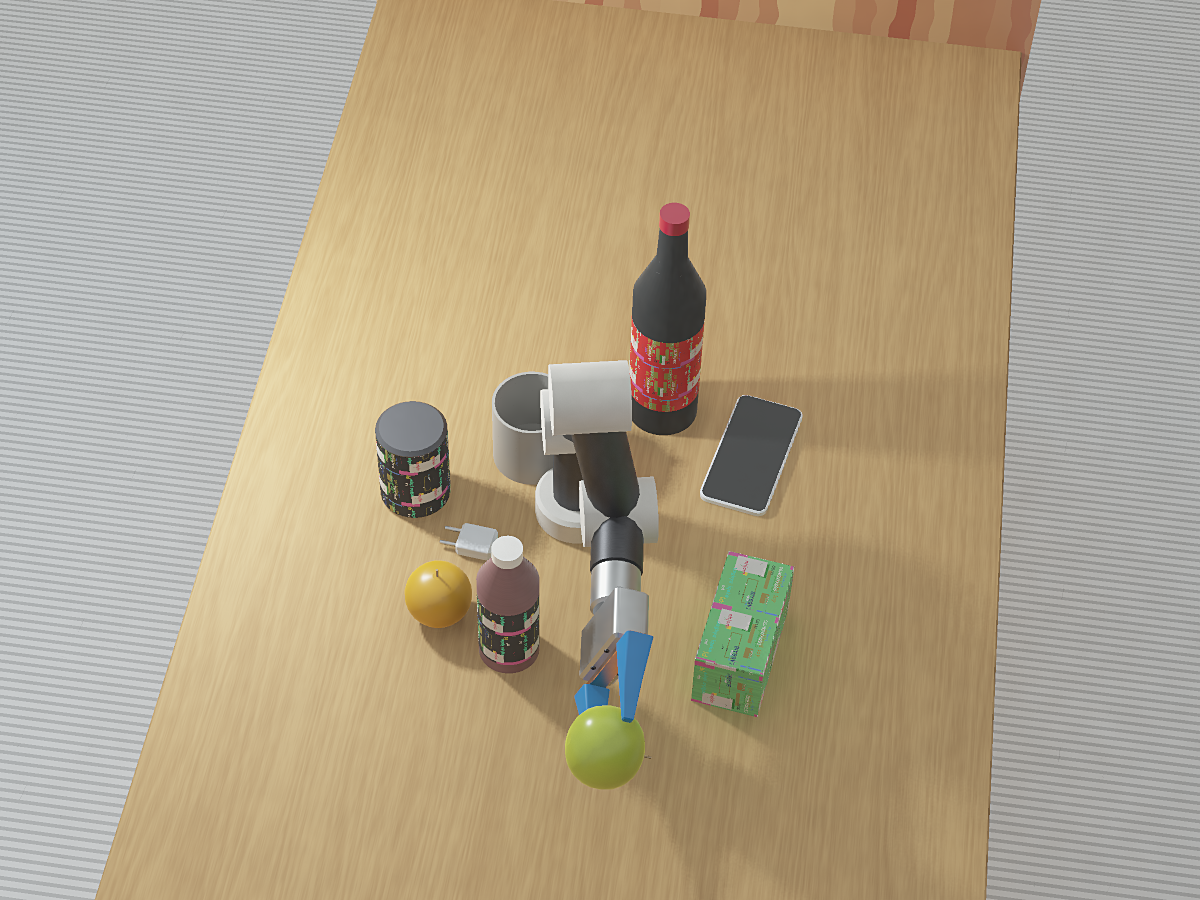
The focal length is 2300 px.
Can you tell how far pixel 1198,746 is from the camera? Answer in feet.

10.0 ft

Can you tell how far the phone at 751,455 is from the camera? Answer in feet.

8.1 ft

Can you tell how far the bottle at 667,332 is from the camera? Answer in feet.

7.7 ft

Can you tell how far the box at 742,634 is from the camera? Answer in feet.

7.3 ft

Can you tell how far pixel 949,336 is from the camera? Answer in feet.

8.5 ft

